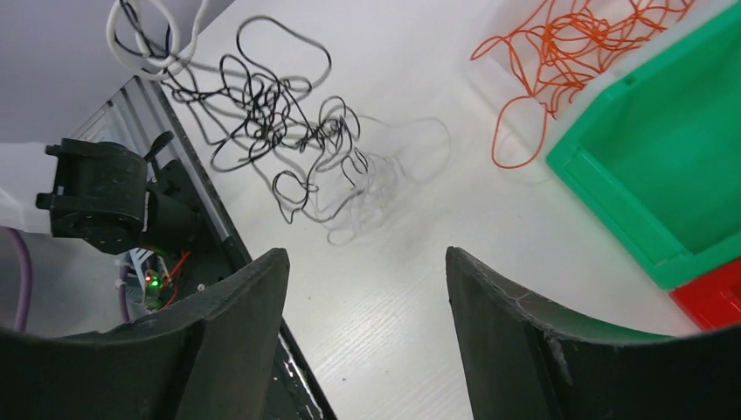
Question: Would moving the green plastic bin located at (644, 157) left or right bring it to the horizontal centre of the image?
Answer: left

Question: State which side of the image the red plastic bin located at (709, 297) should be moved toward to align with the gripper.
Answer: left

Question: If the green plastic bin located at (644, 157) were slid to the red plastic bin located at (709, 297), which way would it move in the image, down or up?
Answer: down

